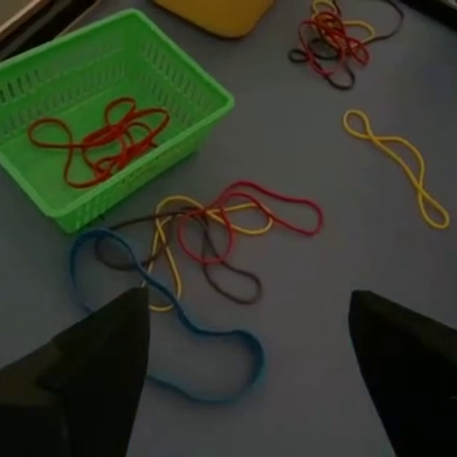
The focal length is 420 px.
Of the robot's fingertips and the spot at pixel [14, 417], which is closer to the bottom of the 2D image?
the spot at pixel [14, 417]
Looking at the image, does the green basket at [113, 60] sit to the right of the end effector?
no
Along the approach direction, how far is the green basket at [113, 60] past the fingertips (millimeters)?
259 millimeters
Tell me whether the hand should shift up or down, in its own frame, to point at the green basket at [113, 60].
up
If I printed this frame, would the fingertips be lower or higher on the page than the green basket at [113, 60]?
lower
